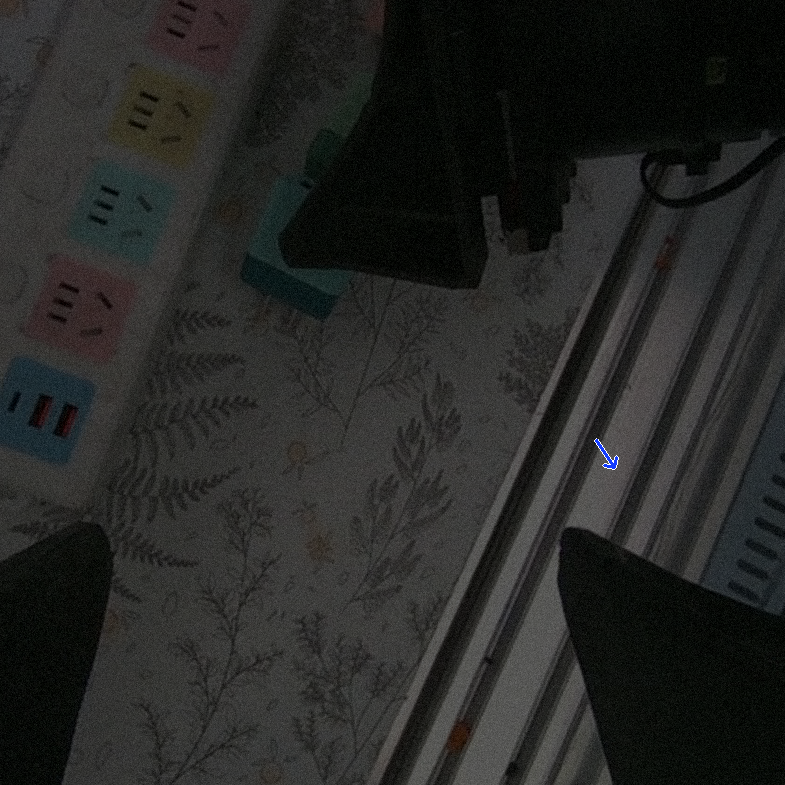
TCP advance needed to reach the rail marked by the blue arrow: 12.9 centimetres
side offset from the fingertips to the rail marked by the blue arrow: 13.0 centimetres right
